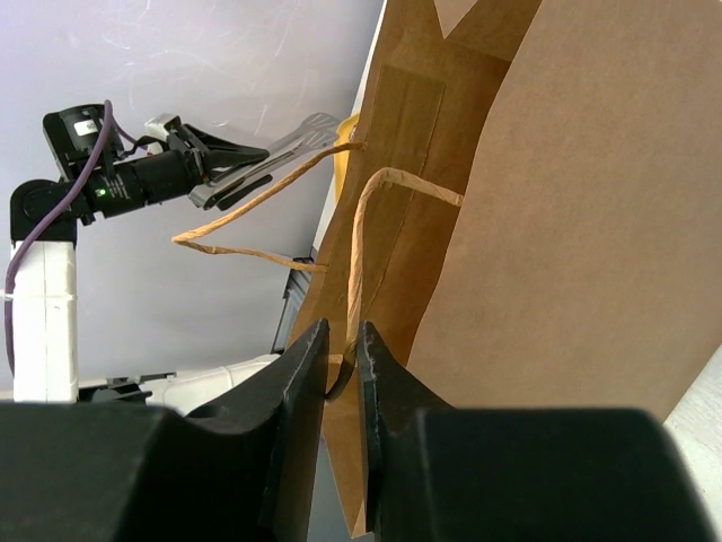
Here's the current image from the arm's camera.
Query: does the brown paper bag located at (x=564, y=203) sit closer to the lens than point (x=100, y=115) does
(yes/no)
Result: Yes
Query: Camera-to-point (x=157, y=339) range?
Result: ~86 cm
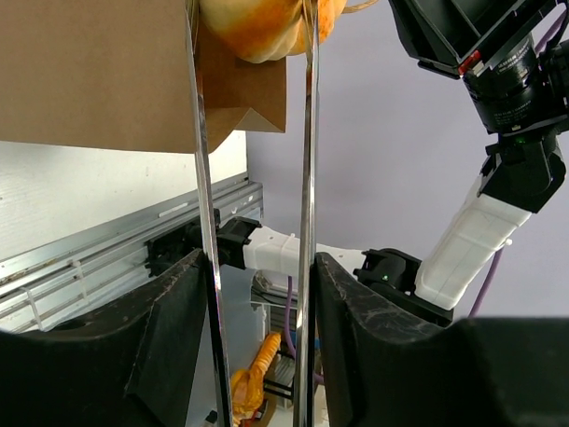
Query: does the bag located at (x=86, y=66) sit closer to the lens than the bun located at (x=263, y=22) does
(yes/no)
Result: No
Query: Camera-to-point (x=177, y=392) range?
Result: ~10 cm
